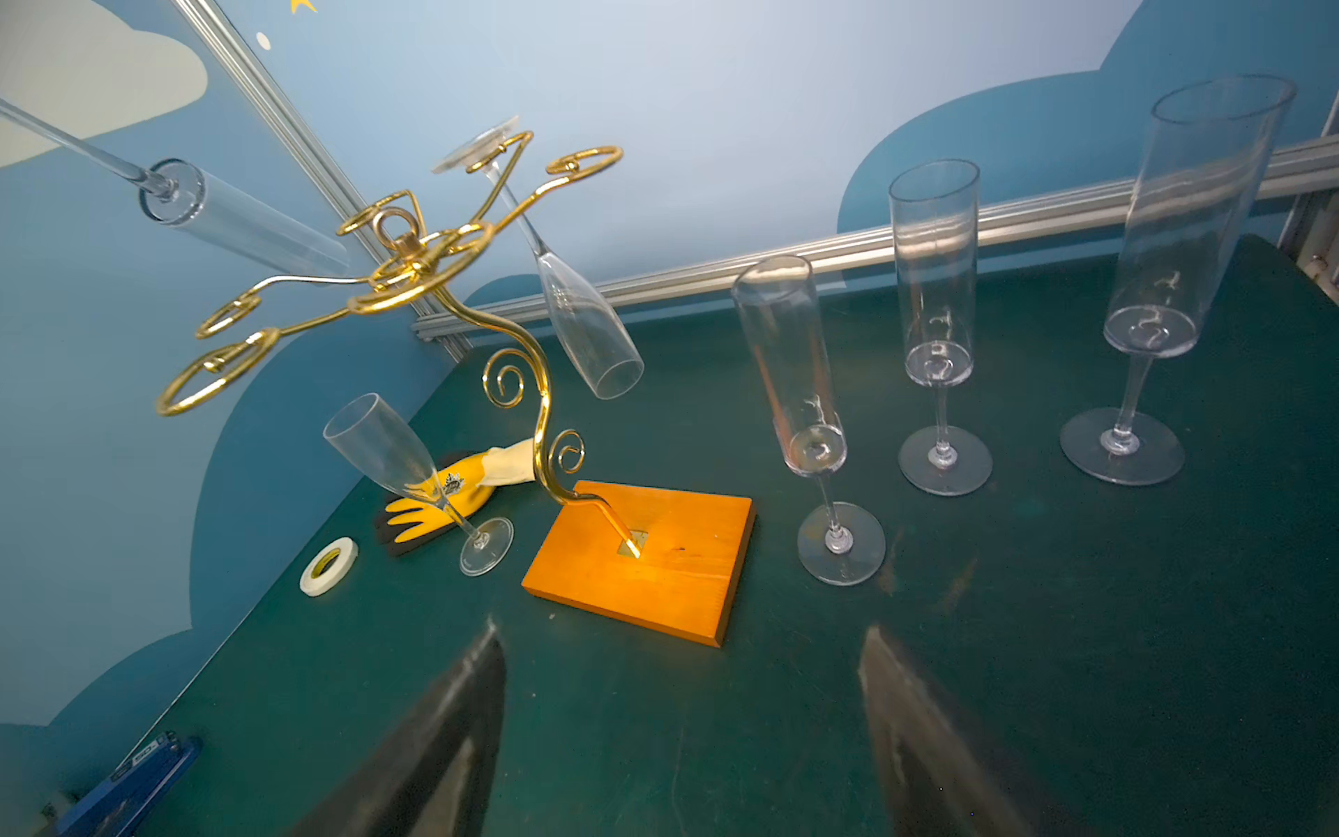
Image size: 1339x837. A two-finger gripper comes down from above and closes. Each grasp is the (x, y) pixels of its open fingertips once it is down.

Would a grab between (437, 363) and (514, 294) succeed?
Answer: Yes

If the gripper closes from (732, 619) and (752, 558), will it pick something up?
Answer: No

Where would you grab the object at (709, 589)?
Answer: [[455, 350], [497, 305]]

